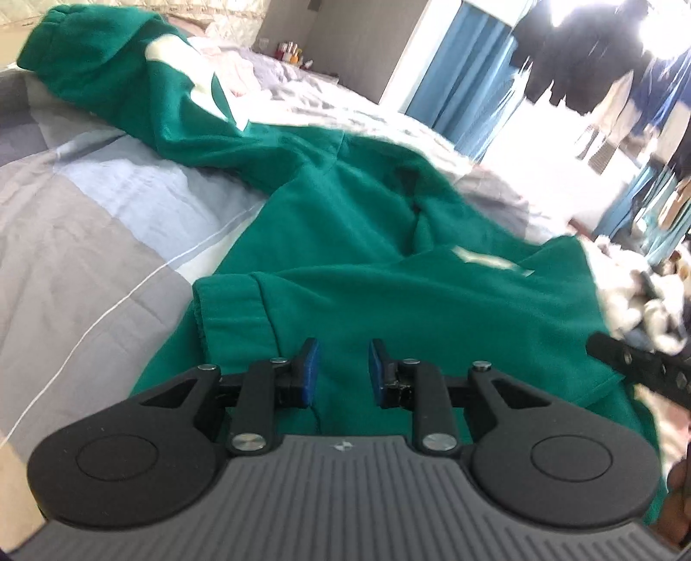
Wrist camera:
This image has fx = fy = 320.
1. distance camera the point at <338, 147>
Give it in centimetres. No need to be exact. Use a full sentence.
The estimated depth of the point at <338, 147> from the camera is 42 centimetres.
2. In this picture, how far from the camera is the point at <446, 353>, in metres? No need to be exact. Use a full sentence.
From the viewpoint of this photo, the point at <446, 353> is 0.20 metres away.
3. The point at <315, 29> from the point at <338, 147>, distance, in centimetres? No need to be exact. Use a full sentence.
From the point at <315, 29> to the point at <338, 147> it is 117 centimetres.
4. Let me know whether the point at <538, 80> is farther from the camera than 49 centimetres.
Yep.
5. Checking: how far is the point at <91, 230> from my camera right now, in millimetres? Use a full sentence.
The z-distance from the camera to the point at <91, 230> is 189 millimetres.
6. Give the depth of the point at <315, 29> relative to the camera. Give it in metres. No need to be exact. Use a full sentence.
The camera sees the point at <315, 29> at a depth of 1.15 metres.
